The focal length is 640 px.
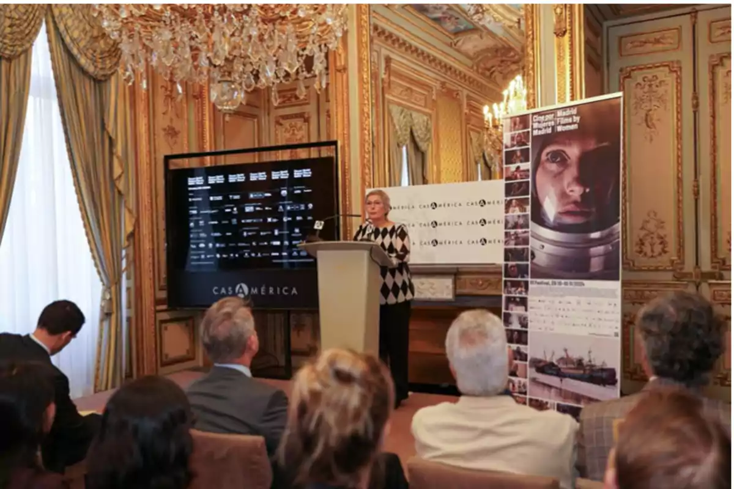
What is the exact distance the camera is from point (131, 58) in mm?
4570

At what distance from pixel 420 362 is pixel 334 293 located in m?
1.50

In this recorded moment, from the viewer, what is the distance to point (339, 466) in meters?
1.23

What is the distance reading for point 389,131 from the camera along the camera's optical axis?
5547mm

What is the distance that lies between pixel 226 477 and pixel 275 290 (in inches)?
147

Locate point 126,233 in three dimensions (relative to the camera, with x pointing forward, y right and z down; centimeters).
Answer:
(549, -207, -10)

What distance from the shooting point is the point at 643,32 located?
515cm

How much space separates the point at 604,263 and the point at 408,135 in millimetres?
2649

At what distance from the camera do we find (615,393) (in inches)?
128

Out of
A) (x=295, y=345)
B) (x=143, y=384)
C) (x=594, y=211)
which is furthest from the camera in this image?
(x=295, y=345)

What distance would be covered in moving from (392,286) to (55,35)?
3327mm

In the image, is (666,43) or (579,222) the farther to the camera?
(666,43)

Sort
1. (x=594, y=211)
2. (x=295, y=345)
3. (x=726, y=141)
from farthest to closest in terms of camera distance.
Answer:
(x=295, y=345)
(x=726, y=141)
(x=594, y=211)

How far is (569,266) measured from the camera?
3.42 meters

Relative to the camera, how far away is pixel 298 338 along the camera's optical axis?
6.13m

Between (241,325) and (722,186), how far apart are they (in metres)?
4.16

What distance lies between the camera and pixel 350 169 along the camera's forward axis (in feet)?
18.1

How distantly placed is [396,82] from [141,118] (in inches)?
89.7

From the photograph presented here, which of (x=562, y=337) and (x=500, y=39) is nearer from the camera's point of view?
(x=562, y=337)

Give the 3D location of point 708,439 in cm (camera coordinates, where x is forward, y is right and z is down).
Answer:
(90, 48, 28)

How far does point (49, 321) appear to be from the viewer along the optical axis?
9.27 feet

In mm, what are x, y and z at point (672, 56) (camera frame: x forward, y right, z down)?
(5035, 2420, -1490)

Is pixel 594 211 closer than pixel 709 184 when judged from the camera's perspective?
Yes
